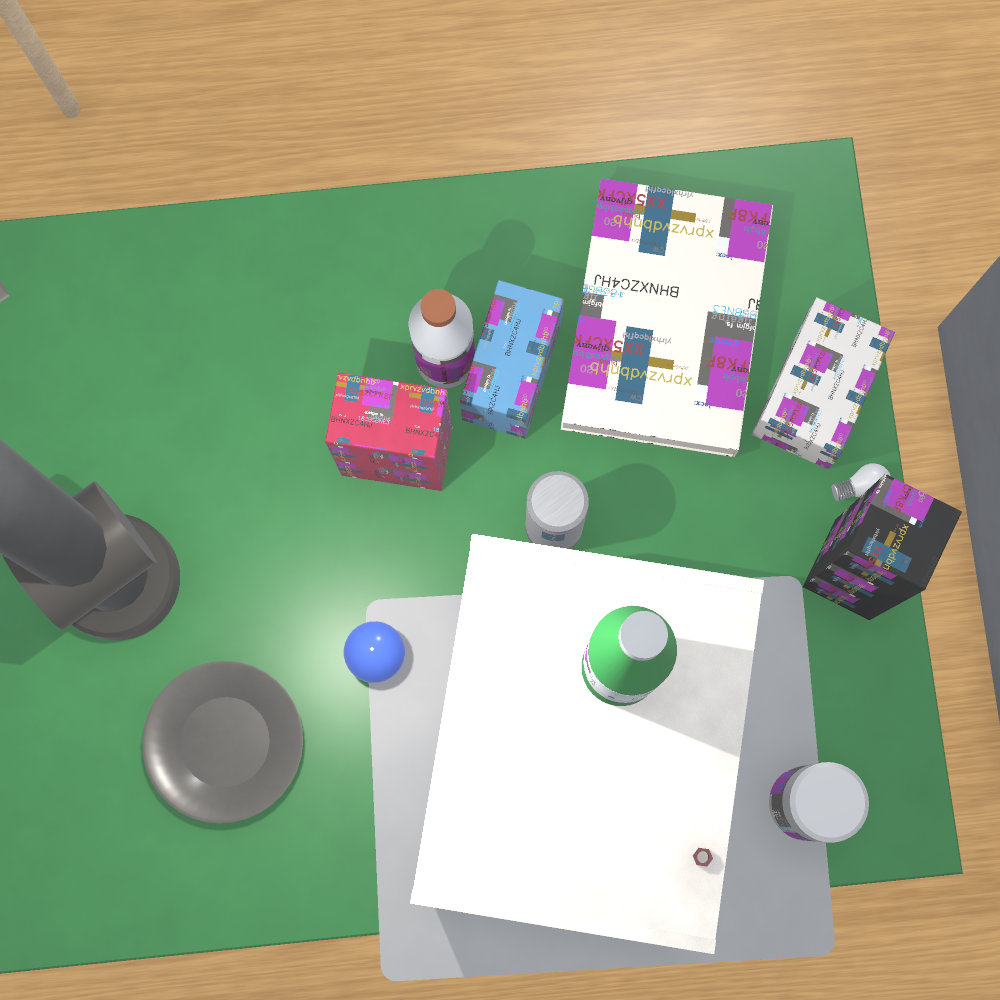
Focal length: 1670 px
the depth at the book at pixel [668, 318]? Round it. Say it as you would aloud.
One hundred fifty-six centimetres
Give the 3D distance separating the box at pixel [882, 548] and the book at pixel [668, 318]. Round it. Say it as you would aloud.
Thirty-four centimetres
Pixel [747, 249] and the box at pixel [882, 548]: which one is nearer to the camera?
The box at pixel [882, 548]
What is the distance between the camera and the bottle at pixel [442, 338]? Round it. Say it as you would aloud.
One hundred forty-five centimetres
